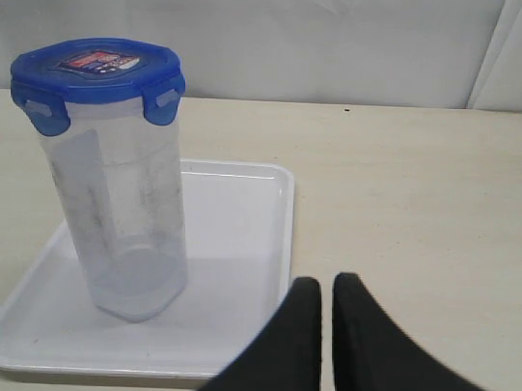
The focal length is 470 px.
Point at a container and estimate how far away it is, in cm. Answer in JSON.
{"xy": [99, 97], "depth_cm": 22.6}
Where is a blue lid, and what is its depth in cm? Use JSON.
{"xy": [91, 70], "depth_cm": 24.1}
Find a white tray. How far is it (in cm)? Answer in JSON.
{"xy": [238, 204], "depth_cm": 47.9}
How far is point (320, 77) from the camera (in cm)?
65.9
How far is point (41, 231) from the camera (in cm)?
42.4
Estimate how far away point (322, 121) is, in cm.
65.1
